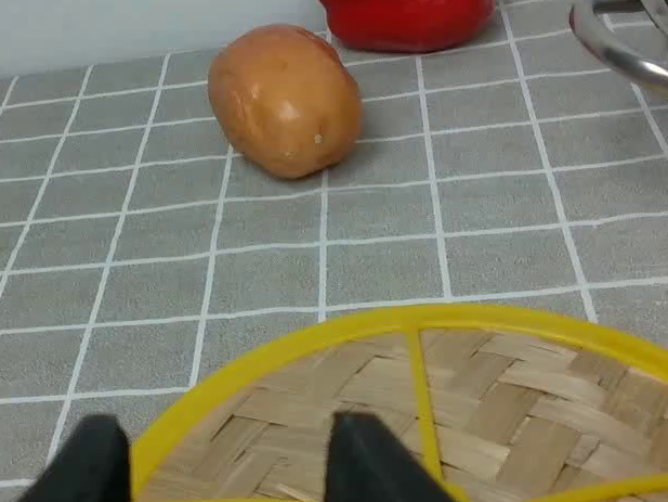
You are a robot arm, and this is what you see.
1. Could you estimate how far the surface at 459,195 is from the camera, in centimetres? Leave out the unit.
42.3
2. How long would a straight line from the surface at 638,449 to the surface at 357,316 be, in centimetres? Leave out the unit.
10.1
3. distance camera the surface at 56,326
[centimetres] Leave out the unit.
38.7
